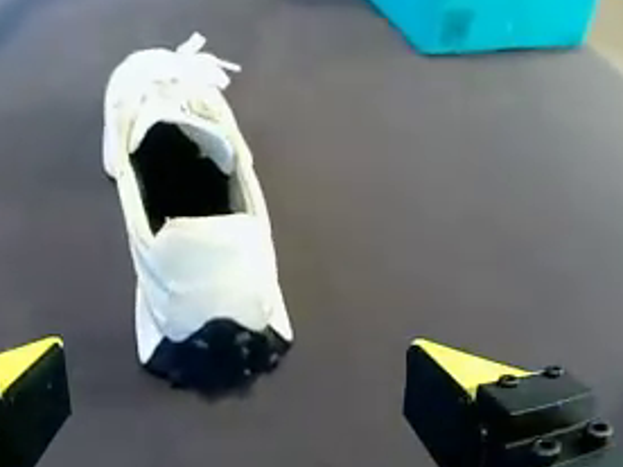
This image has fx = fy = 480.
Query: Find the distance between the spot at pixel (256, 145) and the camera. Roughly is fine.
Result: 16 in
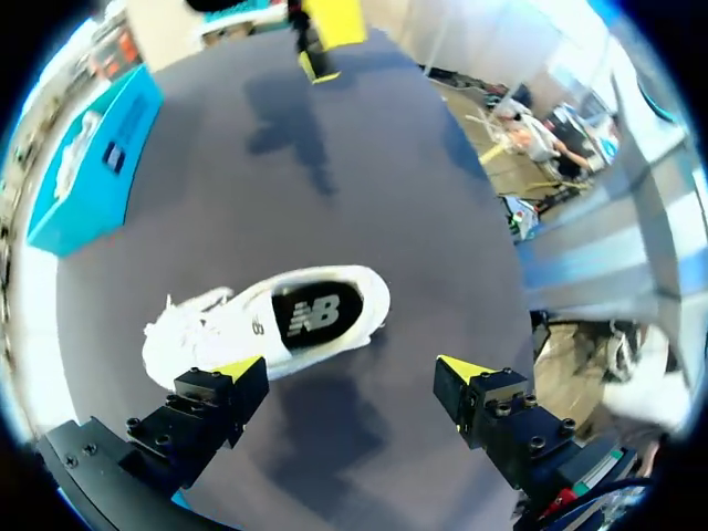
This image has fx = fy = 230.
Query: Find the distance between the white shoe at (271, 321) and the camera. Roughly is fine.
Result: 6 in
